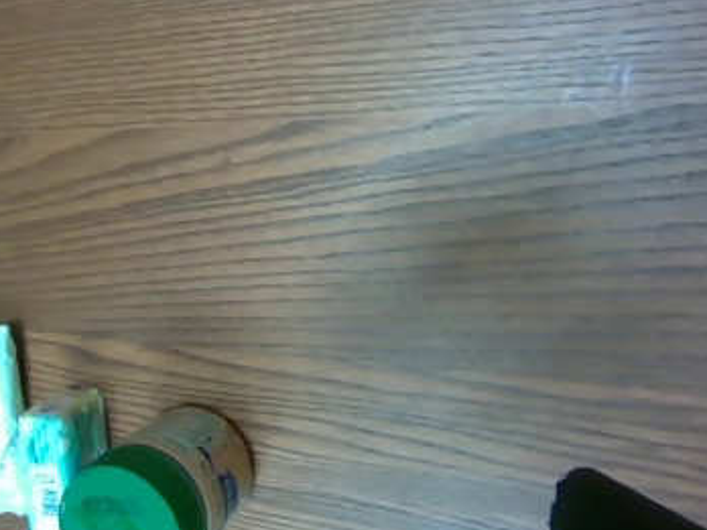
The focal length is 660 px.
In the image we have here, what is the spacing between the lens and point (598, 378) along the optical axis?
309 millimetres

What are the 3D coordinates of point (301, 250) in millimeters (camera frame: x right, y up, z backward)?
(-27, 7, -331)

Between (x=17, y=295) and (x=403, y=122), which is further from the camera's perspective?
(x=17, y=295)

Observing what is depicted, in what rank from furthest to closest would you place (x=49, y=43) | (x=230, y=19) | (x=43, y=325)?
(x=43, y=325) > (x=49, y=43) > (x=230, y=19)

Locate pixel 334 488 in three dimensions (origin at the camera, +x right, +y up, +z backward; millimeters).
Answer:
(-11, -115, -344)

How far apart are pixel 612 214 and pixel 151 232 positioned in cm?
22.3

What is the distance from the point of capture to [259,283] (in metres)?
0.339

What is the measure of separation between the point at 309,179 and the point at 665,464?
0.654ft

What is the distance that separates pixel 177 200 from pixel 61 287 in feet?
0.309

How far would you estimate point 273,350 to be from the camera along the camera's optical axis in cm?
34.2

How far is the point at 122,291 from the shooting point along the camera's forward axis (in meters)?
0.357

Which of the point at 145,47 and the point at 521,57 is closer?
the point at 521,57

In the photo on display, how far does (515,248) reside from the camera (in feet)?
1.014

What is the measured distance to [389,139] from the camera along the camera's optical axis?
0.314 m

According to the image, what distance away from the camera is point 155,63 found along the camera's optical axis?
335 millimetres

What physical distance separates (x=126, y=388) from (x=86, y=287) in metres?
0.063

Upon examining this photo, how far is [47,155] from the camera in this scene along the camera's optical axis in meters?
0.357

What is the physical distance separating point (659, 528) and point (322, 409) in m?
0.267

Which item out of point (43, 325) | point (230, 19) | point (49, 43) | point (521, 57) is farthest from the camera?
point (43, 325)

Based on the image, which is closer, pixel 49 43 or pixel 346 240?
pixel 346 240

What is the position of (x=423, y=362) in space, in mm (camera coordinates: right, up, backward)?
(32, -46, -325)

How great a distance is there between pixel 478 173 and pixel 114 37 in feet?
0.665

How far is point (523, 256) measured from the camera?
0.309 metres
